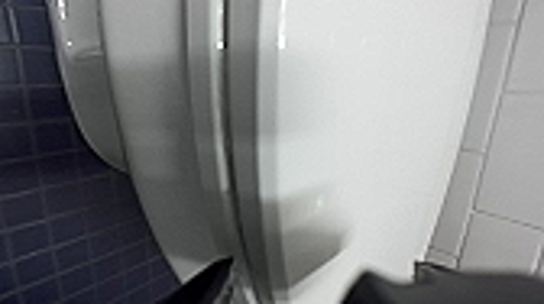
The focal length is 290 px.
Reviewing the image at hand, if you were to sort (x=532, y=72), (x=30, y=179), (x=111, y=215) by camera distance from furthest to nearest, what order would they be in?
(x=111, y=215), (x=30, y=179), (x=532, y=72)

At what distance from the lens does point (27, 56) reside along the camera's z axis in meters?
0.396

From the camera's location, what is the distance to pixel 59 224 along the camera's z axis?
463 mm

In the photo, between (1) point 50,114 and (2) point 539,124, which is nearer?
(2) point 539,124

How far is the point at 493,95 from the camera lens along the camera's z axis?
366 mm

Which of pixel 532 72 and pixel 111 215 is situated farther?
pixel 111 215

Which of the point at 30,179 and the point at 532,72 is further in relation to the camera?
the point at 30,179

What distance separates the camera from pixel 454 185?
1.343 ft

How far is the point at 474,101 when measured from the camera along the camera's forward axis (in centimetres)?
38.1

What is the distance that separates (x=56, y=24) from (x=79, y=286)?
1.388 feet

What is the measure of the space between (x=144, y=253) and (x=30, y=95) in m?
0.343

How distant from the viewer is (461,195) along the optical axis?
40.5 cm

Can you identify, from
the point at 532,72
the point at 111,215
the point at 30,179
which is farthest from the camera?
the point at 111,215

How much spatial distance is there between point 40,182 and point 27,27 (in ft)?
0.718

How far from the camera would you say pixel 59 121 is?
1.432 feet

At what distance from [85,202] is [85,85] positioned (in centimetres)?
19.6

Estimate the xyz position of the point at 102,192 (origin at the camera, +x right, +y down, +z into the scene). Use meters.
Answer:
(-0.287, 0.056, 0.501)

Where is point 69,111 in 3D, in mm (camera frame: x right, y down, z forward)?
(-304, -75, 443)

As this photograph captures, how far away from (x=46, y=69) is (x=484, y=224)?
64.7cm

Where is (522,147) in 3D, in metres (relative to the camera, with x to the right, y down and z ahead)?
(0.313, -0.016, 0.354)

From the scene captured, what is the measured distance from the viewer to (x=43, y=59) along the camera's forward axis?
1.342 feet

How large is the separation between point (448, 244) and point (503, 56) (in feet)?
0.858

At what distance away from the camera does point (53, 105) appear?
16.79 inches
